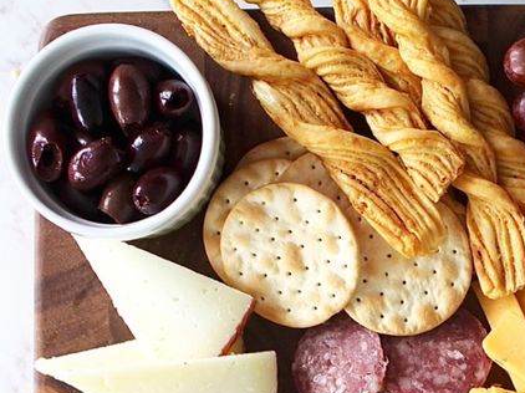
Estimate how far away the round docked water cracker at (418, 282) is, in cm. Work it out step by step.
Edge pixels: (441, 205), (441, 324)
Actual size ≈ 4.9 cm
Size in pixels = 324 - 205 = 119 px
Focal length ≈ 1520 px
Distance = focal length · actual size / size in pixels = 1520 · 4.9 / 119 = 62.6 cm
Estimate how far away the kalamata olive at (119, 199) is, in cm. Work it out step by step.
Edge pixels: (123, 174), (123, 224)
Actual size ≈ 2.0 cm
Size in pixels = 224 - 174 = 50 px
Distance = focal length · actual size / size in pixels = 1520 · 2.0 / 50 = 60.8 cm
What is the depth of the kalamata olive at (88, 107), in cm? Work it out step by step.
Edge pixels: (84, 70), (89, 136)
Actual size ≈ 2.6 cm
Size in pixels = √((89 - 84)² + (136 - 70)²) = 66 px
Distance = focal length · actual size / size in pixels = 1520 · 2.6 / 66 = 59.9 cm
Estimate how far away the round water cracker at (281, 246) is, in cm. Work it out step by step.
Edge pixels: (290, 183), (290, 328)
Actual size ≈ 6.0 cm
Size in pixels = 328 - 183 = 145 px
Distance = focal length · actual size / size in pixels = 1520 · 6.0 / 145 = 62.9 cm
